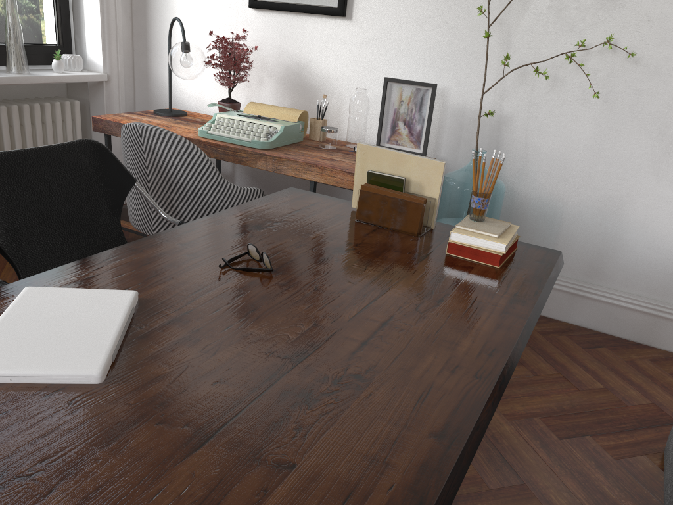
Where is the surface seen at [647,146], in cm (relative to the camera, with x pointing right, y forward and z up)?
(145, 272, 55)

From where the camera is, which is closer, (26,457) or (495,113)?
(26,457)

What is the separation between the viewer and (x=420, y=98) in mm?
2960

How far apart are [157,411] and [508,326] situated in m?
0.78

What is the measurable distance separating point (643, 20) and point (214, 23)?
2.39 metres

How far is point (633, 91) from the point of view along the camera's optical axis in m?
2.68

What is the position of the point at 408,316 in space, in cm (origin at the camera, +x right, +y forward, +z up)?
(16, 130, -11)

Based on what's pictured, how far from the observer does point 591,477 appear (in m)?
1.98

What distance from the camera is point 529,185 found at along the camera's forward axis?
119 inches

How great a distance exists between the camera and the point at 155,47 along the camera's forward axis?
3871mm

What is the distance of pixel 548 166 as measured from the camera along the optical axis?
116 inches

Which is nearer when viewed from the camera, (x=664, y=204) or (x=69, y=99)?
(x=664, y=204)

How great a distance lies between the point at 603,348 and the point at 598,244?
519 millimetres

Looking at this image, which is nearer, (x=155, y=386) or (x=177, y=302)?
(x=155, y=386)

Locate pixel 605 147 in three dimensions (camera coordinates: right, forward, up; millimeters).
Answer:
(1293, 2800, 565)

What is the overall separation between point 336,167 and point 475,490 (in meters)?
1.46

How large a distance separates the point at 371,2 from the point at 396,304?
91.1 inches

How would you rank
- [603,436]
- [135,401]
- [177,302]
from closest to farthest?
[135,401], [177,302], [603,436]

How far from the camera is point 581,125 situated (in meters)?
2.82

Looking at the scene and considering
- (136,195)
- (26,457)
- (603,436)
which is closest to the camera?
(26,457)

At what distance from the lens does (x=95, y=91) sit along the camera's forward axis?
12.7 ft

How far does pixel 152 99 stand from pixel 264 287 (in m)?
3.11

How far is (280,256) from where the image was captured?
61.2 inches
